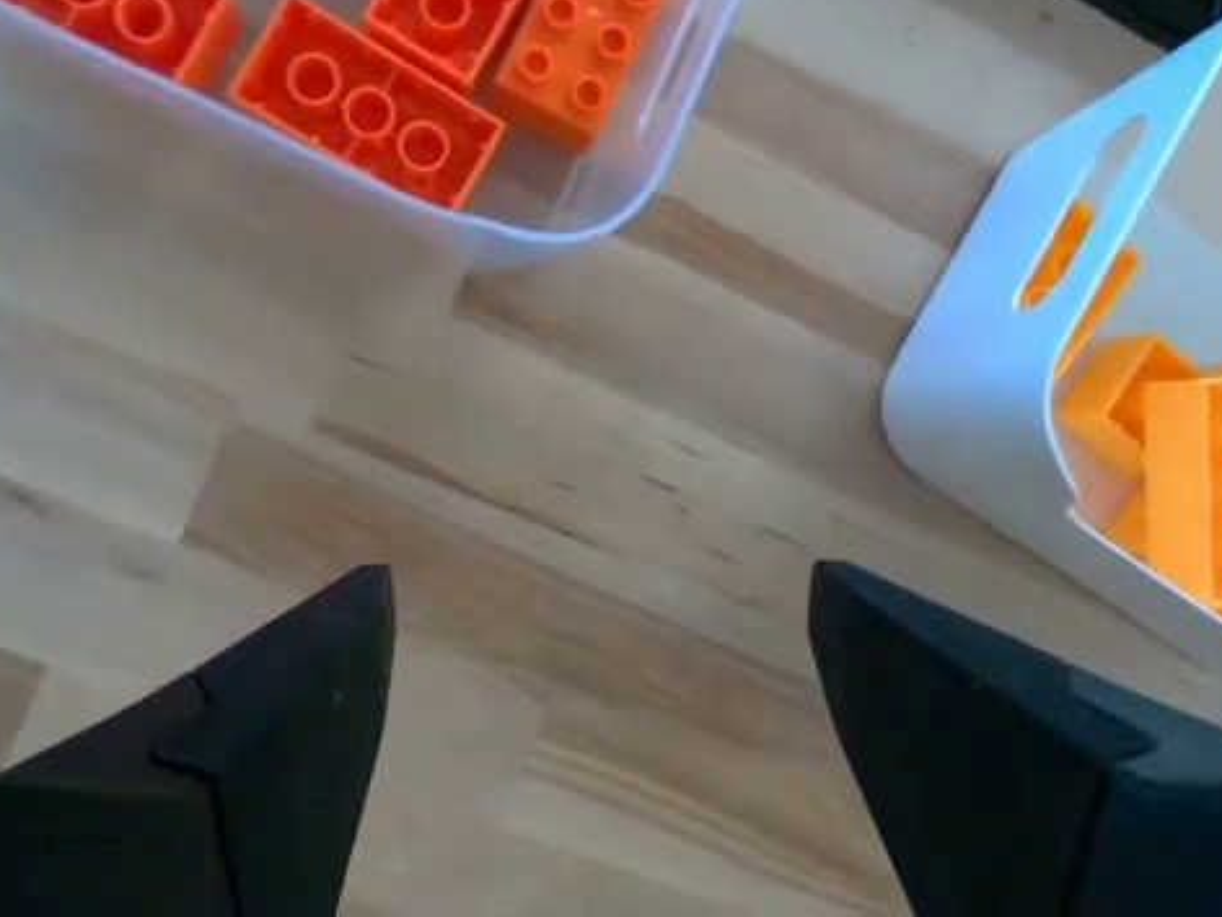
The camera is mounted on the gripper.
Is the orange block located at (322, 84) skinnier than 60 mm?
Yes
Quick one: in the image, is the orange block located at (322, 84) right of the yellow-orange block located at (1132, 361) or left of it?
left
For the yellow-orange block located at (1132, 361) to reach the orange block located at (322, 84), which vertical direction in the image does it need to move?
up
